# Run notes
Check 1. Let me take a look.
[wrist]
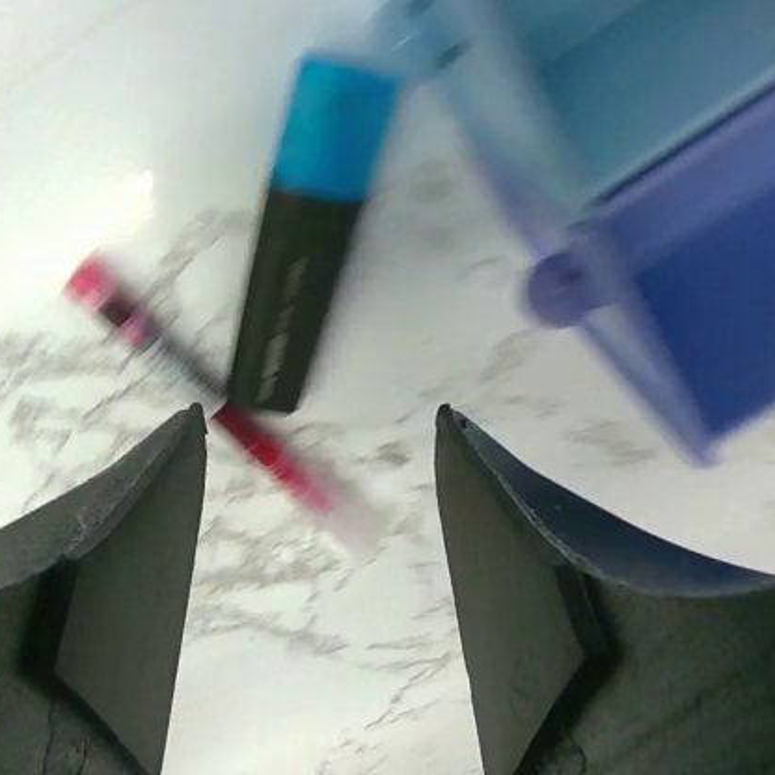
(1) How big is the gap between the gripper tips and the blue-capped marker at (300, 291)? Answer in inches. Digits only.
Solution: 2.6
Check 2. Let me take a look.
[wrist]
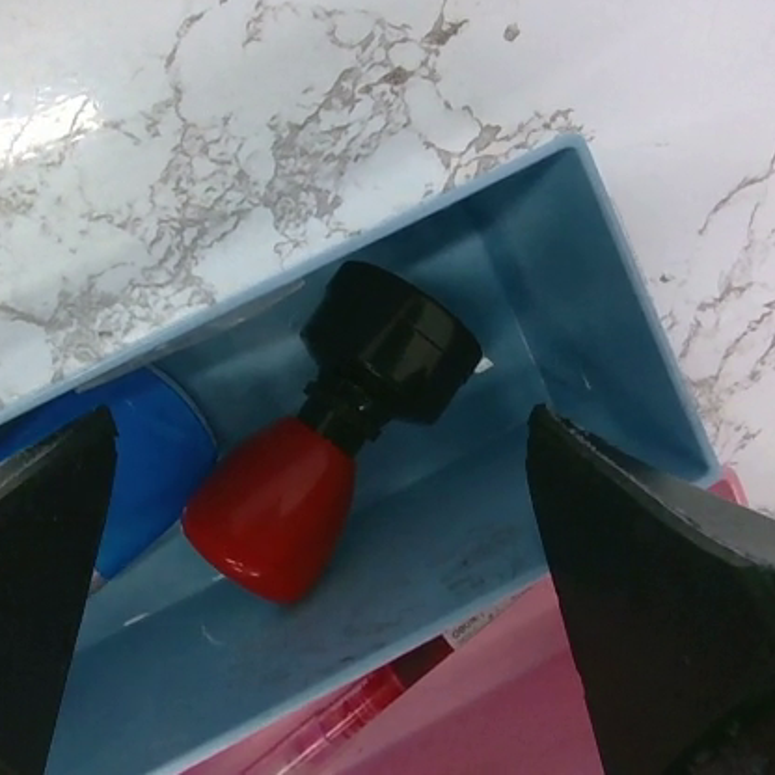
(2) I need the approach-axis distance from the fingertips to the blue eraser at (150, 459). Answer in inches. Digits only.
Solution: 0.3
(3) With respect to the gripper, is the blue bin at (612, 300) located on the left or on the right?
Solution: right
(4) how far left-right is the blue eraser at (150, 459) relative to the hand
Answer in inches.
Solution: left 1.6
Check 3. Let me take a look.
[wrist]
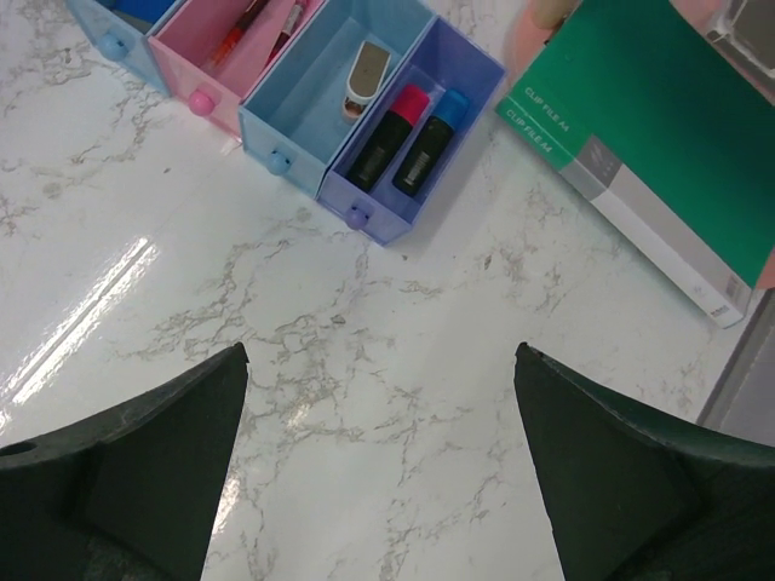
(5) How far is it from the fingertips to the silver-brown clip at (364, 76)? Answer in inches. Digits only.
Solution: 12.3
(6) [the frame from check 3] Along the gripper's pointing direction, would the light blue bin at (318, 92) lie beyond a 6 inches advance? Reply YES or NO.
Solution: YES
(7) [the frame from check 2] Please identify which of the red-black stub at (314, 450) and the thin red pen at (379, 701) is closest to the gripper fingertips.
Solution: red-black stub
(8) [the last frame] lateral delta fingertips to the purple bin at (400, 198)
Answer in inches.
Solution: right 0.7
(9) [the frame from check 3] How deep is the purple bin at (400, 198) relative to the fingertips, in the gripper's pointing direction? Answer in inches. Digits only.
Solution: 10.2
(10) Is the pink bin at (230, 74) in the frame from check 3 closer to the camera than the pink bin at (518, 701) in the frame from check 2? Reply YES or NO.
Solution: NO
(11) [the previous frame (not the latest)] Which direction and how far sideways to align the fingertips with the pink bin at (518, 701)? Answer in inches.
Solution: right 2.2
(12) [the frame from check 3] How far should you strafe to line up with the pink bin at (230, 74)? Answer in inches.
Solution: left 5.1
